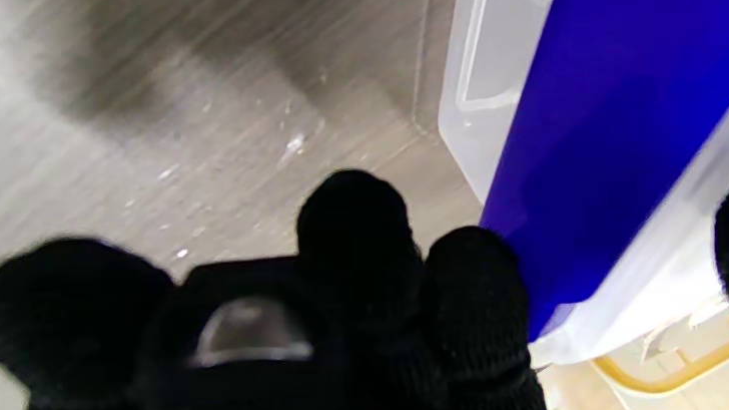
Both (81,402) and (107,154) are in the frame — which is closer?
(81,402)

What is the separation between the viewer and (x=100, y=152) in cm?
11.8

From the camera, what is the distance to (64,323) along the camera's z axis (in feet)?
0.21

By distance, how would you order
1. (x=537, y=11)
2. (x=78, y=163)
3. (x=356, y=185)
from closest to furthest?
(x=356, y=185) < (x=78, y=163) < (x=537, y=11)

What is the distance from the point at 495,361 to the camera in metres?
0.08

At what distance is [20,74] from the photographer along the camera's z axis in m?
0.10

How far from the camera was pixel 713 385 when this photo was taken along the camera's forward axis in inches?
16.21

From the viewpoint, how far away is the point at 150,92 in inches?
4.45

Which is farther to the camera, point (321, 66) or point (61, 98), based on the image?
point (321, 66)

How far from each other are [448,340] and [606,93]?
40 millimetres

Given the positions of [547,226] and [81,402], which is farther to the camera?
[547,226]

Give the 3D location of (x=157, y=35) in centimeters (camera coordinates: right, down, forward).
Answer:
(-3.8, -3.1, 10.5)

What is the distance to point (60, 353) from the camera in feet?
0.20

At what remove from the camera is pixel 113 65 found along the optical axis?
10.5cm

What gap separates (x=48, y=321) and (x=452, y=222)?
150 millimetres

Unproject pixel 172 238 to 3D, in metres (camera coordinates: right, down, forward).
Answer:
(-0.050, 0.009, 0.147)

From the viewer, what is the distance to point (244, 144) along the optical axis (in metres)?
0.13

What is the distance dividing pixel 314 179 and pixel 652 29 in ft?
0.33

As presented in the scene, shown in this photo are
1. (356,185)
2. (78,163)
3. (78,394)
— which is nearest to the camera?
(78,394)

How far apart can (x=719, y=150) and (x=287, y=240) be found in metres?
0.12

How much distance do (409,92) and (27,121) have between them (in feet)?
0.28

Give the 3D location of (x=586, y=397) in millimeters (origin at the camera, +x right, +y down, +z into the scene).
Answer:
(196, 170, 463)

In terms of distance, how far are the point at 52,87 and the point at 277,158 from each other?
5.2 cm
